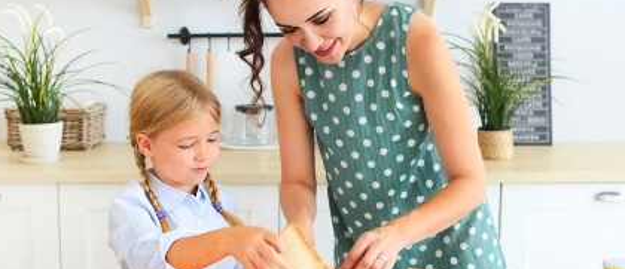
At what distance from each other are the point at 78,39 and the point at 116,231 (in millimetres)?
1632

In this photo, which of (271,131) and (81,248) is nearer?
(81,248)

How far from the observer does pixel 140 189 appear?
182 centimetres

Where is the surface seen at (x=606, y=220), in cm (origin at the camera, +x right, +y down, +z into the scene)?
(92, 27, 266)

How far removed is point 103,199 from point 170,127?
939mm

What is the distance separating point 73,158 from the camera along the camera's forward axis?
9.35 feet

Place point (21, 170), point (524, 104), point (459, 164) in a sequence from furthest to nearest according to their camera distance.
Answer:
point (524, 104) → point (21, 170) → point (459, 164)

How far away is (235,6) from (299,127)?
55.6 inches

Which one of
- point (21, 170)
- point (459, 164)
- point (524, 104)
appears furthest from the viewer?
point (524, 104)

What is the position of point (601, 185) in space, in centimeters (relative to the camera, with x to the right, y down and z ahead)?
(90, 16, 264)

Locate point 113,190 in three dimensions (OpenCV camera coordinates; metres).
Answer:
(-0.60, 0.17, 2.63)

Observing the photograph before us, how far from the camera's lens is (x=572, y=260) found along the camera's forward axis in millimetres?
2685

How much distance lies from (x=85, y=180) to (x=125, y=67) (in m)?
0.70

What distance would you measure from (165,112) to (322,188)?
0.95m

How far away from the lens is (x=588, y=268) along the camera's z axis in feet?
8.83

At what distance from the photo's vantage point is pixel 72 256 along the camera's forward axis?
2.69 metres

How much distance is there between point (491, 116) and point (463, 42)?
0.41m

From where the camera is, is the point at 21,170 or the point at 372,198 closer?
the point at 372,198

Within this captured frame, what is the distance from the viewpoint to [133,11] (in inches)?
125

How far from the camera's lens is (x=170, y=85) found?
1.82m

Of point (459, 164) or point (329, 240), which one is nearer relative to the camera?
point (459, 164)

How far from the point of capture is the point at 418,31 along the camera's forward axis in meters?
1.72

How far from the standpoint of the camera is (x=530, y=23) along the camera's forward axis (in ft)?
10.3
